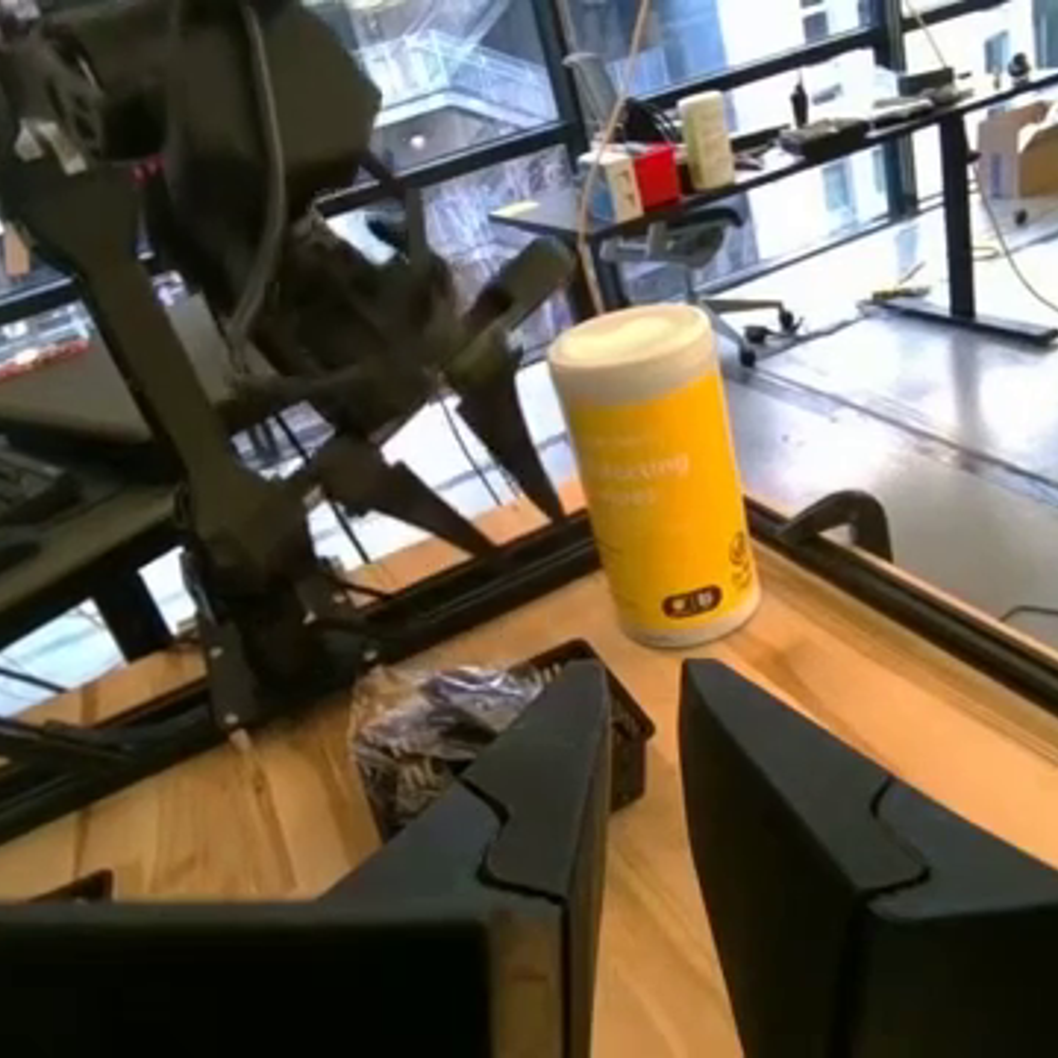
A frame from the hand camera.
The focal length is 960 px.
Question: What's the overall length of the yellow canister in metres? Roughly is fine.
Answer: 0.23 metres, roughly.

Question: Measure the width of the yellow canister from the image. Report lengths in metres. Roughly is fine.
Answer: Just about 0.10 metres.

Question: distance camera the yellow canister
Report lengths in metres. Roughly is fine.
Answer: The camera is 0.57 metres from the yellow canister.

